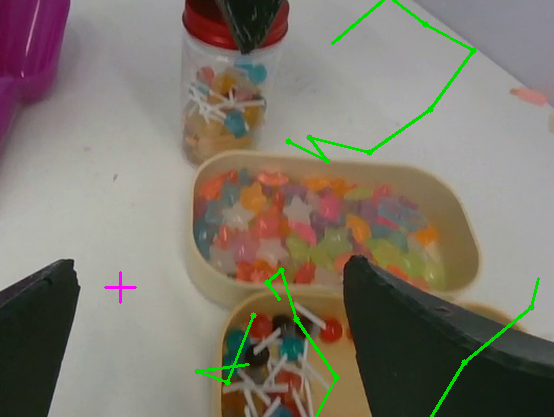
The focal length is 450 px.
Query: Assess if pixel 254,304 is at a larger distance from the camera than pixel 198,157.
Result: no
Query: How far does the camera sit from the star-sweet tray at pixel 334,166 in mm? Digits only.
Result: 331
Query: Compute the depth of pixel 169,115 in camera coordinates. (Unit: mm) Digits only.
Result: 374
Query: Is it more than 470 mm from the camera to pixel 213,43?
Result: no
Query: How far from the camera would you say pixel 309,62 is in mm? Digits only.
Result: 458
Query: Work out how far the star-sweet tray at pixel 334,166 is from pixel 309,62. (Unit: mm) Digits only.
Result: 171
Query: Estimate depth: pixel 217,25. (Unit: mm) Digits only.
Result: 249
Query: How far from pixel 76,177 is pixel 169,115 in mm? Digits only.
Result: 98
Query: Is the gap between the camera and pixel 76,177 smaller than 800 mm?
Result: yes
